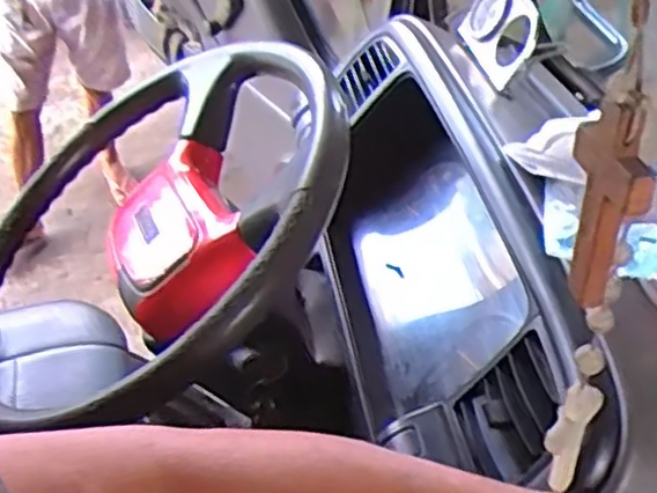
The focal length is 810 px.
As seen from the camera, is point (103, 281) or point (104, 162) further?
point (104, 162)

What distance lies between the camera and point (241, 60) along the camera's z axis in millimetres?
727

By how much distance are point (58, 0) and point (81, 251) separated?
0.68 m

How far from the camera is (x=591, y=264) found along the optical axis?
17.0 cm

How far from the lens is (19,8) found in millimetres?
2052

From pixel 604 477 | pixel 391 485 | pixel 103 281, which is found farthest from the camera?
pixel 103 281

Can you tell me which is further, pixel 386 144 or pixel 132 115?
pixel 386 144

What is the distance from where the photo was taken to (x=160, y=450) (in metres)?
0.40

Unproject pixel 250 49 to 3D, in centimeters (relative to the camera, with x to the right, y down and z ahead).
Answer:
(-6.9, -17.4, 71.7)

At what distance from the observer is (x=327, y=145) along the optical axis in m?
0.59

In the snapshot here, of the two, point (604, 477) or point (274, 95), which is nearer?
point (604, 477)

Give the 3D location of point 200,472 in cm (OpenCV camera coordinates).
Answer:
(-6.2, 10.9, 39.3)

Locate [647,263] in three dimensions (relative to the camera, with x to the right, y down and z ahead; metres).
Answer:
(0.210, 0.011, 0.543)

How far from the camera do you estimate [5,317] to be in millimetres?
985

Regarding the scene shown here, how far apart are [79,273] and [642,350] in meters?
1.92

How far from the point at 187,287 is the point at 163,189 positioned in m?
0.13

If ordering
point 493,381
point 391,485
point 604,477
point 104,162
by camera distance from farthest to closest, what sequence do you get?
point 104,162 > point 493,381 > point 604,477 > point 391,485

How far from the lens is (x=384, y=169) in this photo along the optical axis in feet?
2.87

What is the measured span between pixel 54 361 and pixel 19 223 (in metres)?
0.22

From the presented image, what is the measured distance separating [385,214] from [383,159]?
59 millimetres

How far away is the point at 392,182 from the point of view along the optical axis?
2.861 feet

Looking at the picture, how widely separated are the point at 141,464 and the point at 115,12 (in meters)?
1.88

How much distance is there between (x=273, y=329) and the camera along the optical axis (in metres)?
0.70
